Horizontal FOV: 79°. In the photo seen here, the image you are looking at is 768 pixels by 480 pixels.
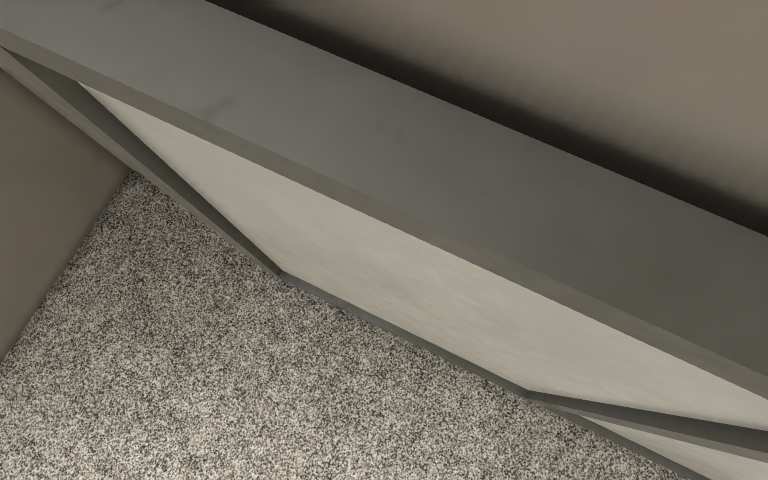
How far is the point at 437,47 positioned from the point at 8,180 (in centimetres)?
116.1

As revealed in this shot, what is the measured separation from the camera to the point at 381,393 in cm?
123.1

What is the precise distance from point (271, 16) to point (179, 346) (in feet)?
3.731

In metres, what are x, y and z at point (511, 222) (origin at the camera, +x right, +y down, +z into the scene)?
(0.072, -0.010, 0.265)

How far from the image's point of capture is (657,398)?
527 mm

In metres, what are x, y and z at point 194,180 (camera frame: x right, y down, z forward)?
(-0.247, -0.078, 0.610)

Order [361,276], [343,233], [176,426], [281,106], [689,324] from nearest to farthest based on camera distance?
[689,324], [281,106], [343,233], [361,276], [176,426]

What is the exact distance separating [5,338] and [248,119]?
4.476ft

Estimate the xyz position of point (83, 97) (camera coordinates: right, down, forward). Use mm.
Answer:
(-279, -132, 433)

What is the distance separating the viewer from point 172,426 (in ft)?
3.979

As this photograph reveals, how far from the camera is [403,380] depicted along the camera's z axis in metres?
1.239

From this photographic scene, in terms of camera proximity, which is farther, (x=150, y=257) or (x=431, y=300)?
(x=150, y=257)

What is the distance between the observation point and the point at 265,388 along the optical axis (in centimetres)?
123.6

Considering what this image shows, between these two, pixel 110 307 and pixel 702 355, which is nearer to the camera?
pixel 702 355

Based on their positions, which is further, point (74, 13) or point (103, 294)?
point (103, 294)

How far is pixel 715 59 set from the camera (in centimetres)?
20.7

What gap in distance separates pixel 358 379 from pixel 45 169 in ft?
3.048

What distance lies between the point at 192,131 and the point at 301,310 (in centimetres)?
101.2

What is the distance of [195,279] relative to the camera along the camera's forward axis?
131.3 cm

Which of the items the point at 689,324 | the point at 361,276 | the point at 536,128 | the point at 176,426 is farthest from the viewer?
the point at 176,426

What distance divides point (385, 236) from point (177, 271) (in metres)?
1.075

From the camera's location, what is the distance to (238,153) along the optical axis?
1.035 ft

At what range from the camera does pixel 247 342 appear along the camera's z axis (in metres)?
1.267
